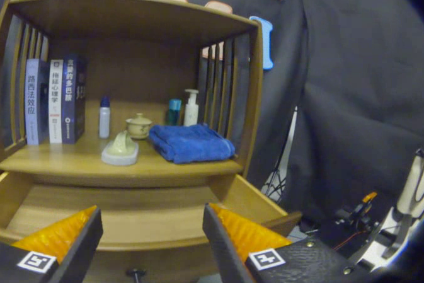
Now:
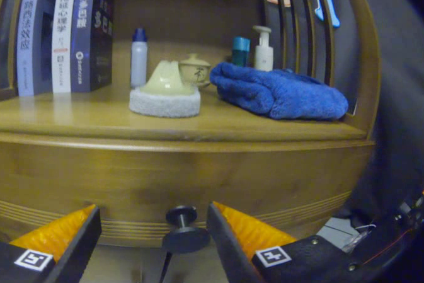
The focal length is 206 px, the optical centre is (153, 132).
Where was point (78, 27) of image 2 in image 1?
[66, 100]
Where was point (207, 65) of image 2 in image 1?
[149, 123]
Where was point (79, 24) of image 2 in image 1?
[67, 98]
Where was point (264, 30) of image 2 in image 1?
[193, 92]
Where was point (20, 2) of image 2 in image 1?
[25, 74]
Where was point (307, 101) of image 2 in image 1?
[194, 154]
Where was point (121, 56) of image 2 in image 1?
[92, 112]
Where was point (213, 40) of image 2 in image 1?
[157, 97]
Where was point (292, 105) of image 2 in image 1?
[183, 157]
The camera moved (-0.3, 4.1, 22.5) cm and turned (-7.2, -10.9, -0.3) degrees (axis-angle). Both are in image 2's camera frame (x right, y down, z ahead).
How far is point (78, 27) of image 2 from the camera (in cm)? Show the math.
Match in image 1: (66, 100)
Lens distortion: too large to triangulate
Depth ~ 27.8 cm
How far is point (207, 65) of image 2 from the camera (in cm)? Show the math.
Match in image 1: (149, 123)
Lens distortion: too large to triangulate
Depth ~ 37.2 cm
